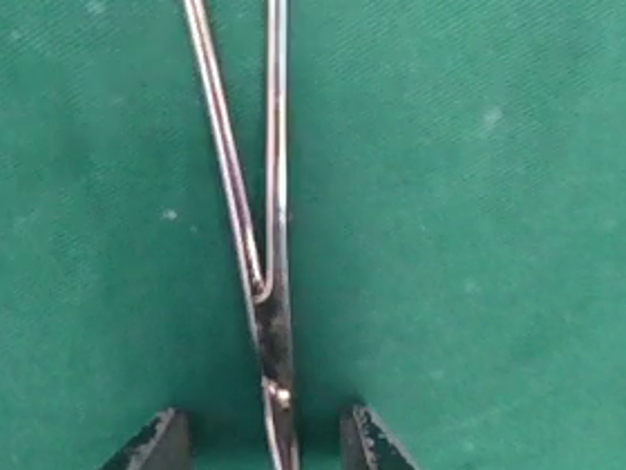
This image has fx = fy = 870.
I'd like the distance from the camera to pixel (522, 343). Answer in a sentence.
I'd estimate 14.7 cm.
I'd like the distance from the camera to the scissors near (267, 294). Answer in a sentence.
I'd estimate 13.7 cm.
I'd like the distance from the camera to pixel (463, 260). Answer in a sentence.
I'd estimate 14.0 cm.
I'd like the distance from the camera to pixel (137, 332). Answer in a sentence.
I'd estimate 13.9 cm.
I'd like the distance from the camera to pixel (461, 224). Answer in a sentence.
I'd estimate 13.7 cm.
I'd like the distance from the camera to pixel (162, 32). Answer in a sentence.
I'd estimate 12.1 cm.
